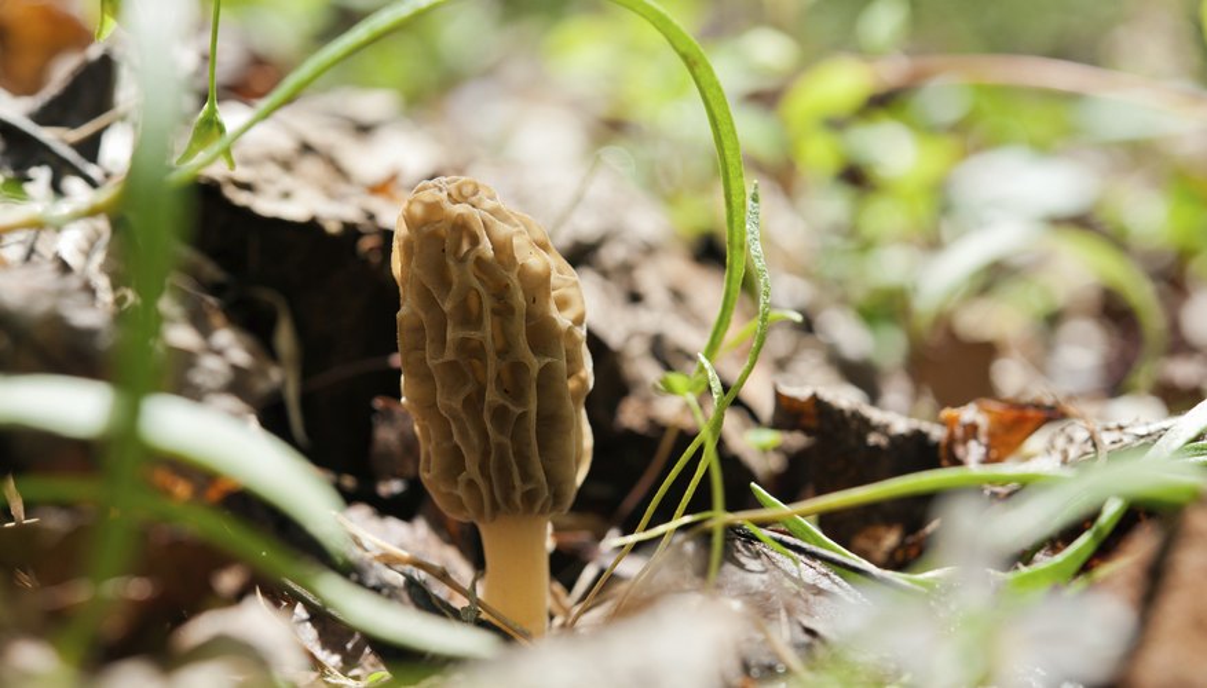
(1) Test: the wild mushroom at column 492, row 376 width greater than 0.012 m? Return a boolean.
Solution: true
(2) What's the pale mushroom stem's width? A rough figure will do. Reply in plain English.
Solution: Probably around 0.01 m.
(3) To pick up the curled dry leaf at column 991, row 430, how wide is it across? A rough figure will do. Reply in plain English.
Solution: Approximately 0.01 m.
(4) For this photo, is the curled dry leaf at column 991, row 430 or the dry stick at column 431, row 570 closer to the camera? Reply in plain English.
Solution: Going with the dry stick.
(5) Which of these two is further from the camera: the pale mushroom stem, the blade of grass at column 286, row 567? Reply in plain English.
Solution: The pale mushroom stem, it's more distant.
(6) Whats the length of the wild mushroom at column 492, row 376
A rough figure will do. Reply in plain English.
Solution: 0.06 m end to end.
